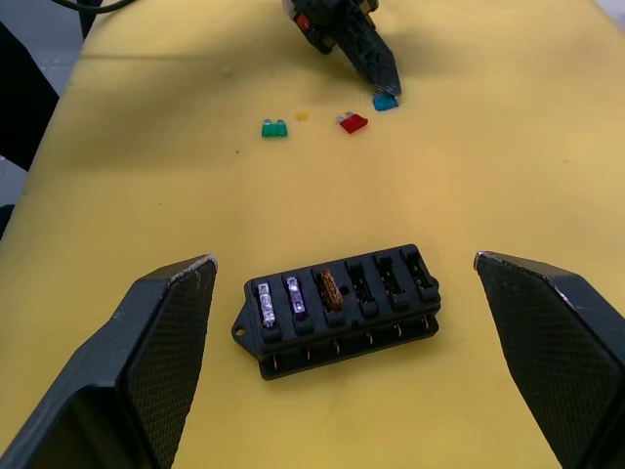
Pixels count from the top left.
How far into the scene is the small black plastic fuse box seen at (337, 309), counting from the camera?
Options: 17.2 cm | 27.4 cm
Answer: 17.2 cm
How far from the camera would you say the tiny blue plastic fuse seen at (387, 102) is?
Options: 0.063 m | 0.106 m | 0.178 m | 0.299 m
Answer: 0.299 m
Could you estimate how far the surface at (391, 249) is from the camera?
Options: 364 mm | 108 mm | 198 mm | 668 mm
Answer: 198 mm
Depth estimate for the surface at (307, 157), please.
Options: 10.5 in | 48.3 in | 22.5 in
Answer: 10.5 in
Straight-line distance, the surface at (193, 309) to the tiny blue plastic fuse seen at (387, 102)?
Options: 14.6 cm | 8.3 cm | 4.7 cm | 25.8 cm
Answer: 25.8 cm
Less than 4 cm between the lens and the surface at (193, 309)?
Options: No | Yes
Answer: No
